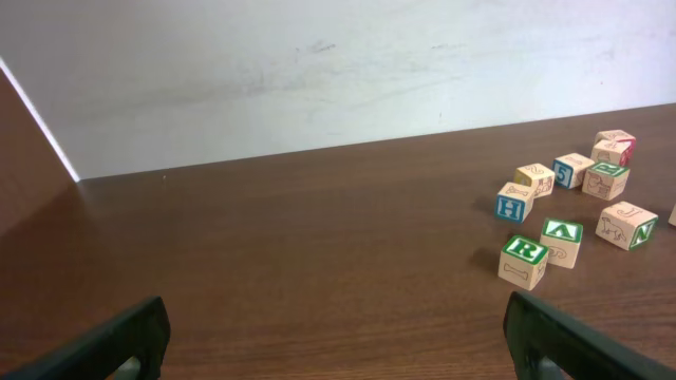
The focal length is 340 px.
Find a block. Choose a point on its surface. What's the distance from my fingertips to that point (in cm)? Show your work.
Where the fingertips would meet: at (335, 312), depth ≈ 9.5 cm
Block: at (627, 222), depth ≈ 31.0 cm
Forward = object depth - fingertip depth = 31.0 - 9.5 = 21.5 cm
Right of the fingertips ≈ 26.6 cm
Down from the fingertips ≈ -0.5 cm
Straight-line distance = sqrt(forward^2 + right^2 + down^2) = sqrt(21.5^2 + 26.6^2 + (-0.5)^2) = 34.2 cm
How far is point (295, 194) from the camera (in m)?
0.51
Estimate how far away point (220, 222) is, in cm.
47.2
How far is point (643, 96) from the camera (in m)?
0.58
